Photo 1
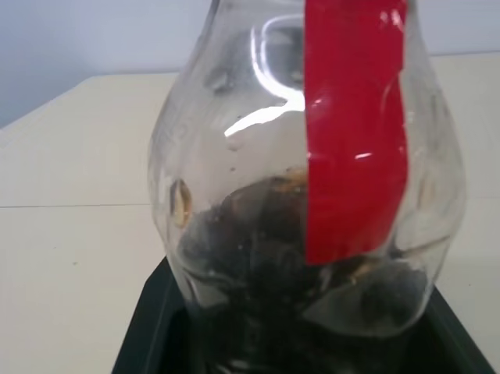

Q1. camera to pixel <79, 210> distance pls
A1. 221 millimeters

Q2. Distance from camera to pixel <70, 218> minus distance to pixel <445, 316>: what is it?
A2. 150 millimeters

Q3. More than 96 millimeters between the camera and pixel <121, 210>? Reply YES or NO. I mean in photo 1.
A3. YES

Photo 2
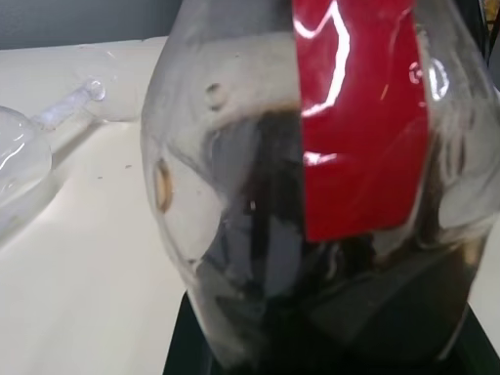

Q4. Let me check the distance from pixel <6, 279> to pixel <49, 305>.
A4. 36 millimeters

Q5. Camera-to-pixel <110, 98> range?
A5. 331 millimeters

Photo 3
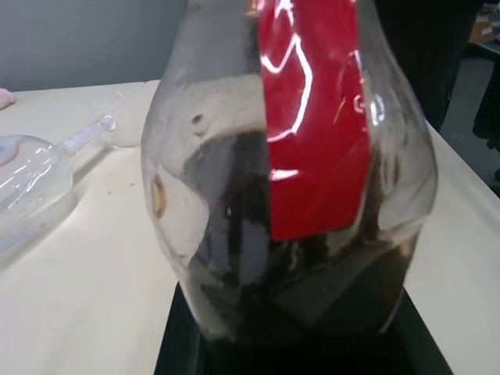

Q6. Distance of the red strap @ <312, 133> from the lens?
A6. 82 millimeters

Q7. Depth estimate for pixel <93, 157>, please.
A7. 324 millimeters

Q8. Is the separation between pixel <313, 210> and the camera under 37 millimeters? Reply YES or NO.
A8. NO

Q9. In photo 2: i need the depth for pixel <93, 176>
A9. 282 millimeters

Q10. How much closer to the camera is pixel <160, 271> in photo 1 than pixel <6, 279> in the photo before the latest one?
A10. 139 millimeters

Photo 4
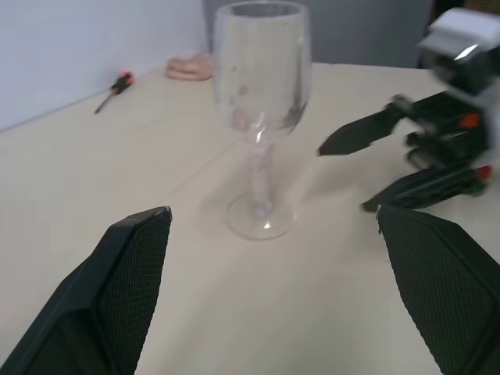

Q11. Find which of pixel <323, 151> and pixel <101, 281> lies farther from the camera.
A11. pixel <323, 151>

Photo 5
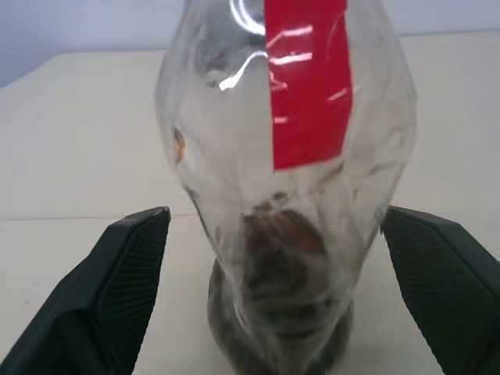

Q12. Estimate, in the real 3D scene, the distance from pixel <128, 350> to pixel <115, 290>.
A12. 17 millimeters

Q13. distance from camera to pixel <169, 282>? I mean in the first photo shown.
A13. 68 millimeters

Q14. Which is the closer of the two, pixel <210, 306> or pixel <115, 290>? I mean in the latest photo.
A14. pixel <115, 290>

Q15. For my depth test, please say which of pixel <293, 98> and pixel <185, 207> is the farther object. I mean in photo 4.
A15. pixel <185, 207>

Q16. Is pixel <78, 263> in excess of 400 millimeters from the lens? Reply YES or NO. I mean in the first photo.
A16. NO

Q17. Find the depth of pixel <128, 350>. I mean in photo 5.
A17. 69 millimeters

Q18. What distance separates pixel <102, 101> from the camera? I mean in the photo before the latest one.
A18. 581 millimeters

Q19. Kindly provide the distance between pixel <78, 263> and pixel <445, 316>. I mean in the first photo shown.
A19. 182 millimeters

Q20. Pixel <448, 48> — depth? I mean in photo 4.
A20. 176 millimeters

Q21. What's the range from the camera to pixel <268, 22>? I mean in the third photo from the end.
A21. 86 millimeters

